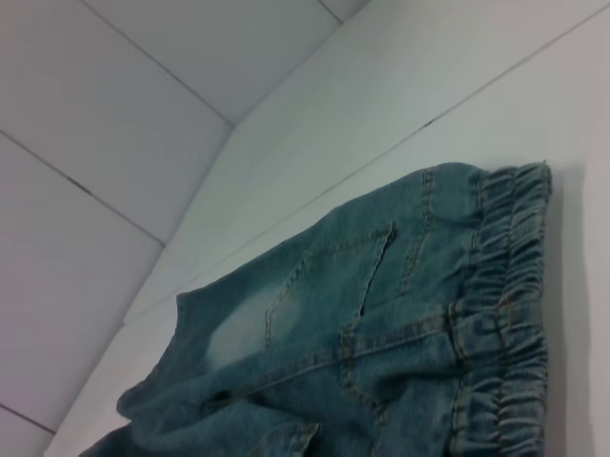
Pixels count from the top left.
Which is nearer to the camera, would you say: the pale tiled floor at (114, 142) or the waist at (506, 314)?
waist
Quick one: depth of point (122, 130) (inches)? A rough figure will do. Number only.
45
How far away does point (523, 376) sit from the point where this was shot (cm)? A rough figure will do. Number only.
24
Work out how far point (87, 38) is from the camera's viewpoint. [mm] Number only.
1164
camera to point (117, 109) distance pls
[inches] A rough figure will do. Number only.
45
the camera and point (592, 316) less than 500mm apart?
yes
